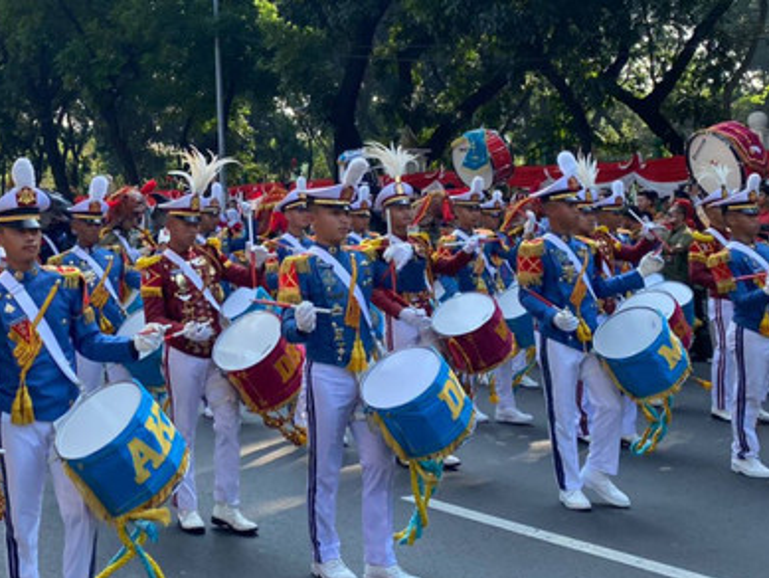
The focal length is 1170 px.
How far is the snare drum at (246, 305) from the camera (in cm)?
830.9
